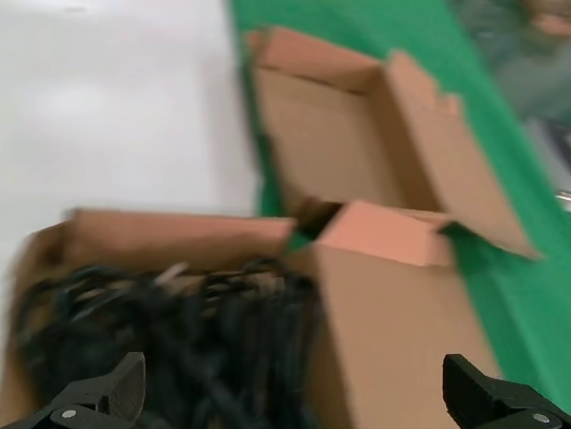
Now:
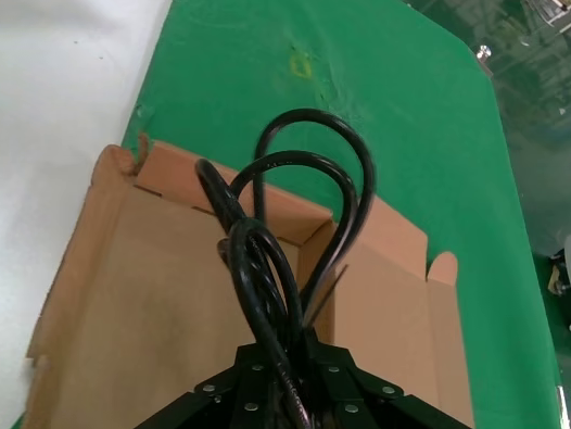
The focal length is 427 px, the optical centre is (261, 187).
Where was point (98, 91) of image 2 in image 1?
[209, 15]
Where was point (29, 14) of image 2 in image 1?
out of view
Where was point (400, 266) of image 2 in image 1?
[427, 100]
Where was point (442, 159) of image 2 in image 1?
[424, 41]
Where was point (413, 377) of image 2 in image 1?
[458, 161]
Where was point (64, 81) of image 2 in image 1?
[187, 10]
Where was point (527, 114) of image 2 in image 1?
hidden
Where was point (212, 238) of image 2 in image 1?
[314, 92]
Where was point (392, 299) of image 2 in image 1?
[430, 116]
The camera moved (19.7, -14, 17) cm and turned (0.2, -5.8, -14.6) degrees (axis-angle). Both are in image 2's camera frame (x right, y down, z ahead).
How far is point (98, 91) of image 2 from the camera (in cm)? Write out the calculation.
Same point in image 1: (209, 15)
Lens distortion: small
Without the rotation = (209, 15) rotated by (-0.2, 5.8, 14.6) degrees = (297, 15)
Disparity in x = 297 - 98 = 199 px
Pixels from centre = 297 - 261 = 36 px
Depth = (focal length * move right - pixels from centre * move ahead) / disparity = (427 * 19.7 - 36 * 17) / 199 = (8411.9 - 612) / 199 = 7799.9 / 199 = 39.2 cm
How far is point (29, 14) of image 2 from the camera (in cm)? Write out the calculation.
Same point in image 1: out of view, so can't triangulate
Estimated depth: about 39.3 cm
